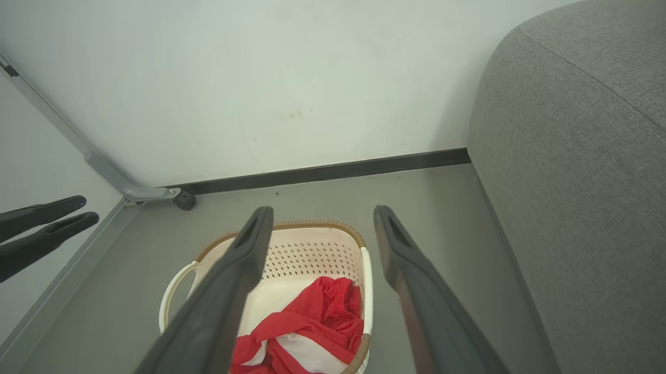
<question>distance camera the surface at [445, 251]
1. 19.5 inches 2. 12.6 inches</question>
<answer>1. 19.5 inches</answer>
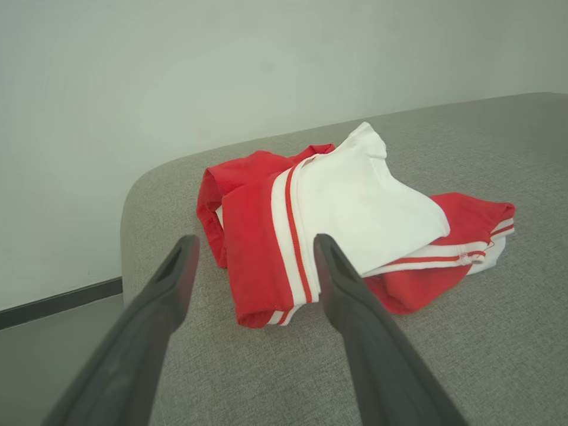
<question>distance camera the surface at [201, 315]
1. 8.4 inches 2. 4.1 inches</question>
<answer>1. 8.4 inches</answer>
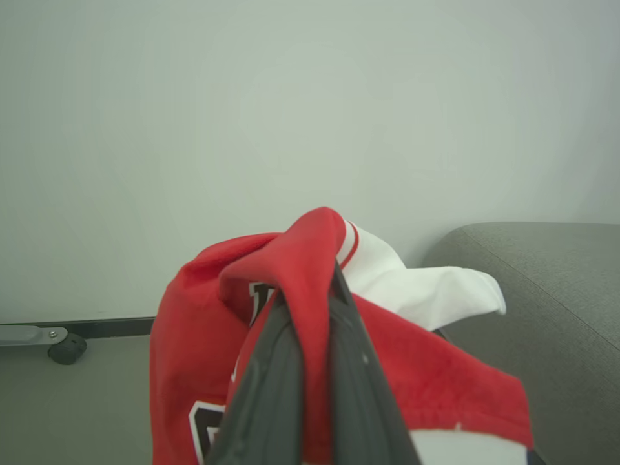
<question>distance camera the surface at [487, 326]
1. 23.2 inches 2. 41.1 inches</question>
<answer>1. 23.2 inches</answer>
